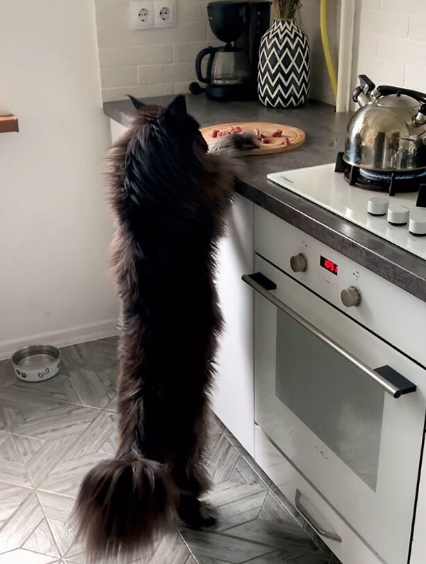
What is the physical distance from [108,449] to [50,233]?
824 millimetres

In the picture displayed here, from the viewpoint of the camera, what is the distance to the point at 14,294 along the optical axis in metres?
2.49

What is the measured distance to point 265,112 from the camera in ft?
7.14

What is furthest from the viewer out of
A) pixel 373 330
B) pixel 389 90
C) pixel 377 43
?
pixel 377 43

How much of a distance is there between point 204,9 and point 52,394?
1.43m

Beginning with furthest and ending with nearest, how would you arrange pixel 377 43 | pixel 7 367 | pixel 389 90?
pixel 7 367 → pixel 377 43 → pixel 389 90

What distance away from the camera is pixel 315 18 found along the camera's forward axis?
7.39 feet

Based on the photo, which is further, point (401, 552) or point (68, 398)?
point (68, 398)

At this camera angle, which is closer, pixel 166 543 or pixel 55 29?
pixel 166 543

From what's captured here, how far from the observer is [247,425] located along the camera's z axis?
73.7 inches

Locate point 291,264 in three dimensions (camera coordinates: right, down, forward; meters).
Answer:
(0.16, -0.04, 1.44)

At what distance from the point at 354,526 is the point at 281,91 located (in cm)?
135

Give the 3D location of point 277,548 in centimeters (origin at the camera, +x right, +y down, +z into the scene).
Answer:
(16, 67, 172)

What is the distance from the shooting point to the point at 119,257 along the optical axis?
4.92 ft

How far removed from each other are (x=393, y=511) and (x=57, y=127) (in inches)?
65.1

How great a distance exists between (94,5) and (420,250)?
1.54 metres

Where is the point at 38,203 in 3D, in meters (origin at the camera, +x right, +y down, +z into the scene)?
(-0.61, -0.28, 2.39)

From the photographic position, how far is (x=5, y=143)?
226 centimetres

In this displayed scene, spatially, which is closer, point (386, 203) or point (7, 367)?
point (386, 203)

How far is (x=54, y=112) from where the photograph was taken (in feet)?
7.53

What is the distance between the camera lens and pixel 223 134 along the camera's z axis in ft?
5.87

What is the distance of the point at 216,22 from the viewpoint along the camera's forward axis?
2.21 metres

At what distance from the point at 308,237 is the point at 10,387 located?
1433 millimetres
